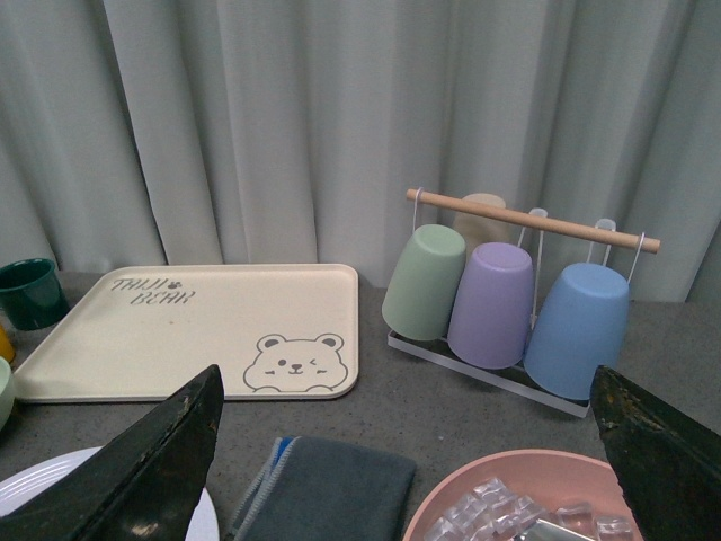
**Is the cup stand located at [514, 380] to your left, gripper-wise?**
No

**What's the horizontal offset of the plate located at [18, 489] from the tool tip in this view?**
Left 11.0 inches

**I'm trying to aim at the pink bowl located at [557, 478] — tell me the sideways and up/down shift.**
Right 4.9 inches / down 7.8 inches

**how far forward must the claw go to be level with the cup stand located at [514, 380]**
10.9 inches

